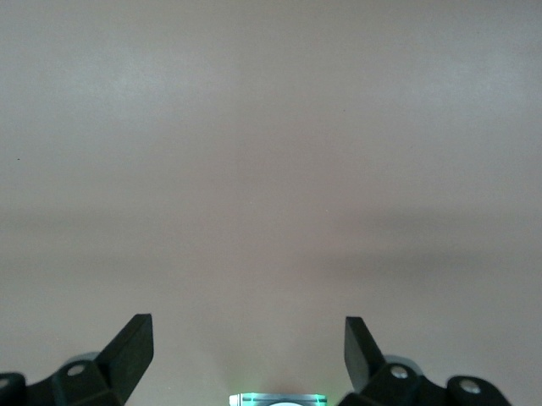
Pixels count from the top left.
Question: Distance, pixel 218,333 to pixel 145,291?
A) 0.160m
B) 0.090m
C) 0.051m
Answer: A

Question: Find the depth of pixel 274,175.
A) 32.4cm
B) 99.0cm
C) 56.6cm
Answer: C

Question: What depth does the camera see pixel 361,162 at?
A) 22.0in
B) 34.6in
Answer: A

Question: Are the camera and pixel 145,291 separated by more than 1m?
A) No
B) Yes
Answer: A

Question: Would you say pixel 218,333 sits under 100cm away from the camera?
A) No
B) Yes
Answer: B

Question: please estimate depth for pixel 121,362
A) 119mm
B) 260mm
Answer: A

